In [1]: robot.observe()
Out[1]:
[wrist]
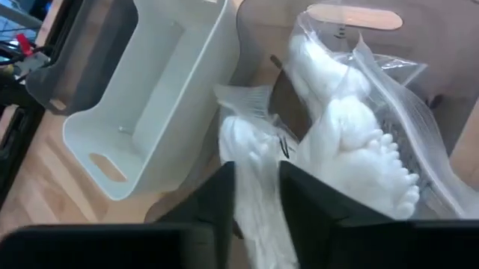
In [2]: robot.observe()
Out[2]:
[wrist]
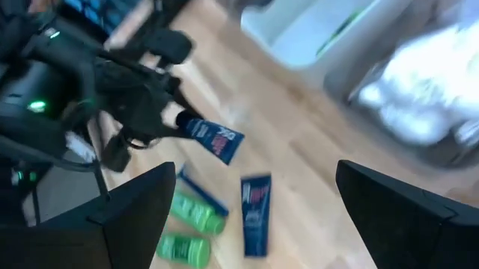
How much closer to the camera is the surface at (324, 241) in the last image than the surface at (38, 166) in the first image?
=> 0.159 m
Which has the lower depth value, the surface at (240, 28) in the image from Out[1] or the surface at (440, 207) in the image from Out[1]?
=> the surface at (440, 207) in the image from Out[1]
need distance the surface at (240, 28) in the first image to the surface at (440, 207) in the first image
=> roughly 0.158 m
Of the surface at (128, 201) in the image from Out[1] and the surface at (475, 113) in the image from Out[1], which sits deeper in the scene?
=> the surface at (128, 201) in the image from Out[1]
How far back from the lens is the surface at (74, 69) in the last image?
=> roughly 0.222 m
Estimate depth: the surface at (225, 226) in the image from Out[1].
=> roughly 0.075 m
